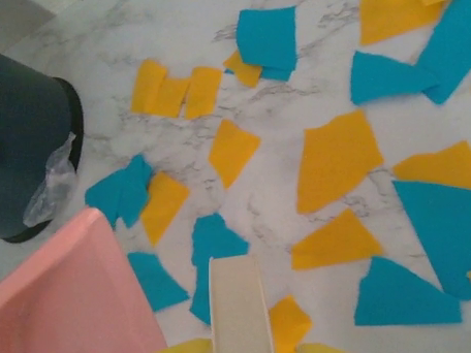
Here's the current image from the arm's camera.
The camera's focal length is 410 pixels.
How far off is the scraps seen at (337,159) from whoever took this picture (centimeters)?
30.2 cm
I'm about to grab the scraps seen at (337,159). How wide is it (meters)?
0.062 m
